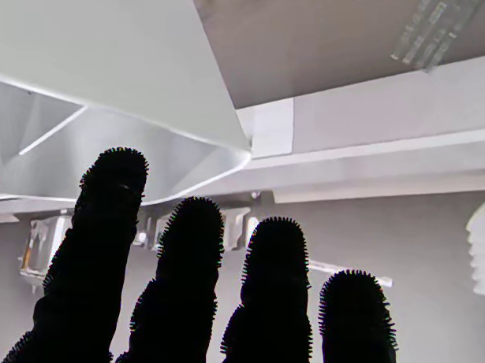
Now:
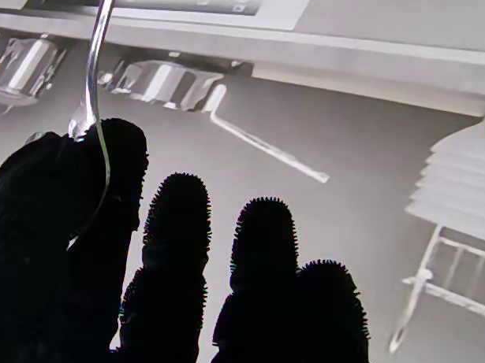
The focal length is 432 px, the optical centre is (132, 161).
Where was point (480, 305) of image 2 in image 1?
out of view
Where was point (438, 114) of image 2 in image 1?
[456, 196]
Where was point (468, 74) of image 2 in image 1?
[462, 154]
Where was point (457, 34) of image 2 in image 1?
[435, 121]
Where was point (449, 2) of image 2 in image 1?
[413, 96]
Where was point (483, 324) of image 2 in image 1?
out of view
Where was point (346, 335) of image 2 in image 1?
on the gripper
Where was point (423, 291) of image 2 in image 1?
out of view
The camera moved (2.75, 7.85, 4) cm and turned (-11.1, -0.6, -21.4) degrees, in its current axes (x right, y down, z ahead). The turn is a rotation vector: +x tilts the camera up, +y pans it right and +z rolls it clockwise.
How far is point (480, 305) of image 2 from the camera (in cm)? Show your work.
In image 1: out of view, so can't triangulate
Depth ≈ 22.3 cm
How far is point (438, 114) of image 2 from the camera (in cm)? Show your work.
In image 1: (456, 196)
Lens distortion: small
Without the rotation = (456, 196) rotated by (11.1, 0.6, 21.4) degrees = (436, 229)
Disparity in y = 229 - 114 = 115 px
Pixels from centre = 229 - 161 = 68 px
Depth = (focal length · move down - pixels from centre · move ahead) / disparity = (432 · 7.85 - 68 · 4) / 115 = (3391.2 - 272) / 115 = 3119.2 / 115 = 27.1 cm
